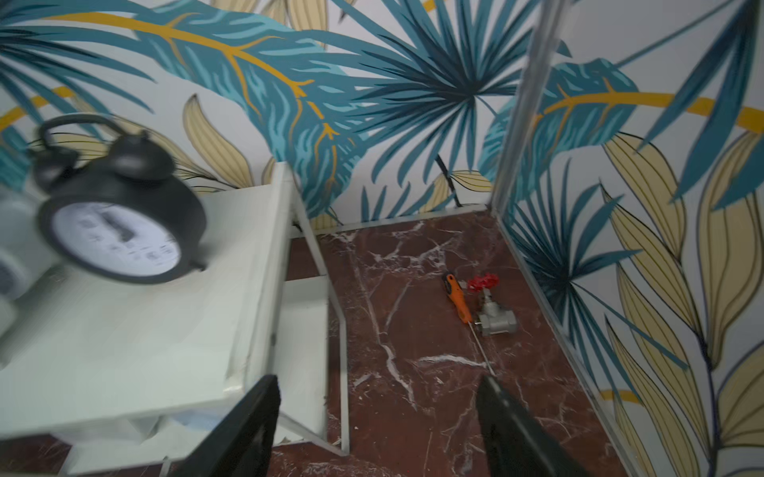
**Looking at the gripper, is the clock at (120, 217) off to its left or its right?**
Left.

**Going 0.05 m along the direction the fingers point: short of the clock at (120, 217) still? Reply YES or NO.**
YES.

